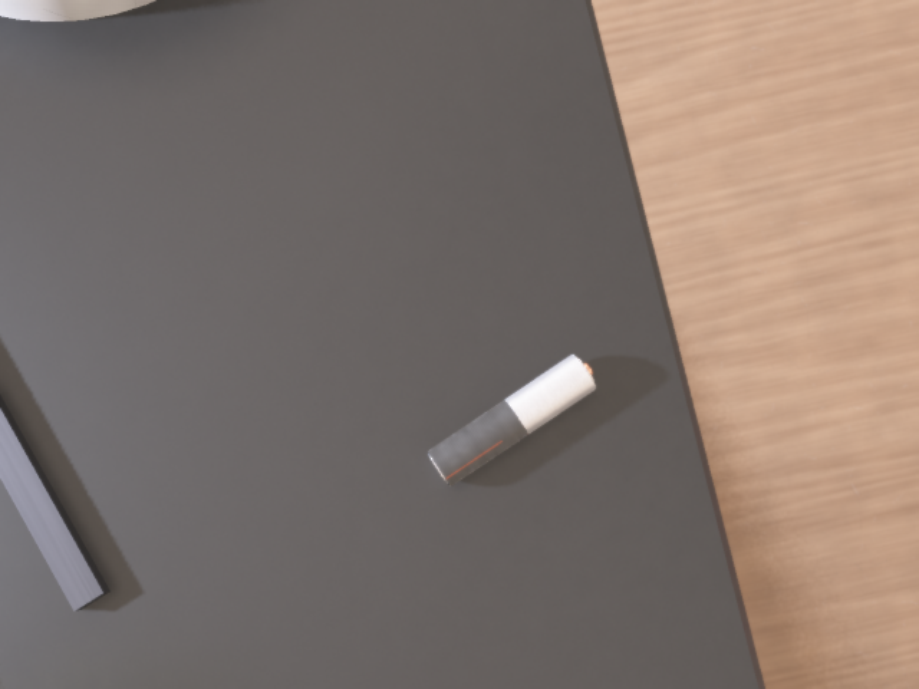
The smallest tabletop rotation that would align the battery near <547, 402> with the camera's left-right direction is 34°.
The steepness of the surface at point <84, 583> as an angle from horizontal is 0°.
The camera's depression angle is 81°.
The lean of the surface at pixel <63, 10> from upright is 9°.
